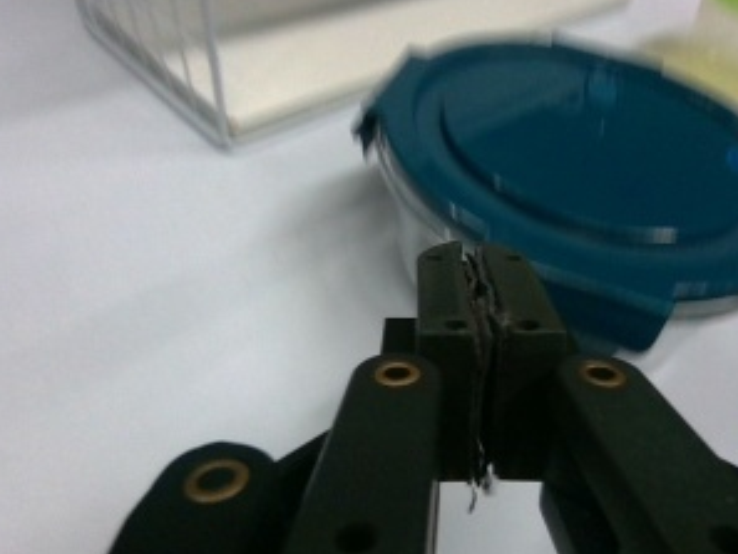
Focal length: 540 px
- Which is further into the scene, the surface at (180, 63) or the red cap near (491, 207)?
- There isn't a red cap in this view.
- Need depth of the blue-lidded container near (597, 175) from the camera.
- Around 16.3cm
